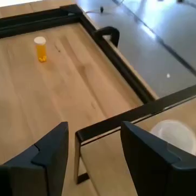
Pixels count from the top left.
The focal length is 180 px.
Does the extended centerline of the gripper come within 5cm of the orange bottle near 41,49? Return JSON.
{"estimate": false}

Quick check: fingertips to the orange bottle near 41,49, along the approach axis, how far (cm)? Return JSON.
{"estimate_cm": 34.3}

